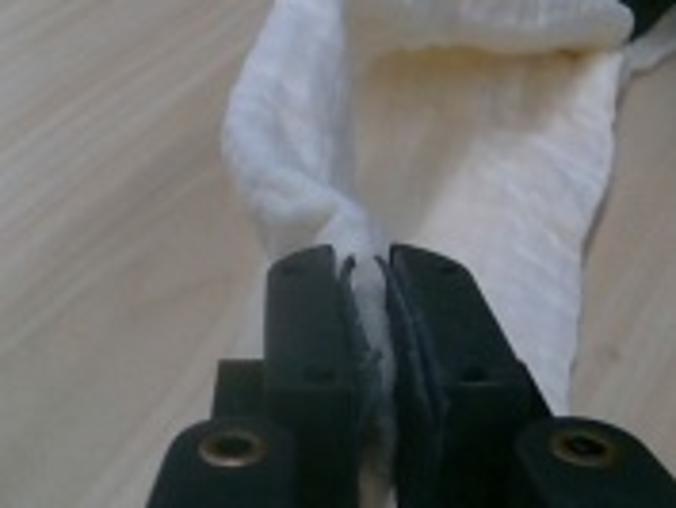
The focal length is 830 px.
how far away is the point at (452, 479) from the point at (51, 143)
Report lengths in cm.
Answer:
19.2 cm
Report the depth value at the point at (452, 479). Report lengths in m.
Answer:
0.075 m
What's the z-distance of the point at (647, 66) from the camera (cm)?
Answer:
27.2 cm
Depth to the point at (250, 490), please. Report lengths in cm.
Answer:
6.3 cm
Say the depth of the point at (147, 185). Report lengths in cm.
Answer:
22.7 cm
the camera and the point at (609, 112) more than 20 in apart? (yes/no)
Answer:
no
